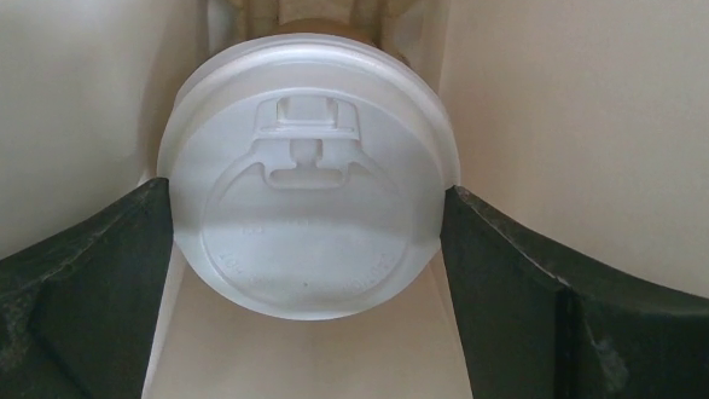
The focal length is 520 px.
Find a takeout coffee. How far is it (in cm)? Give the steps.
Pixel: (307, 192)
Edge pixels: (270, 315), (342, 37)
Span in pixels = √((342 - 270)² + (315 - 37)²) = 287 px
Physical span ≈ 8.3 cm
Depth = focal length · physical span / span in pixels = 520 · 8.3 / 287 = 15.0 cm
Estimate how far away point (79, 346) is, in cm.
8.5
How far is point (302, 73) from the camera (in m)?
0.130
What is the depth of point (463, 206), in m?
0.121
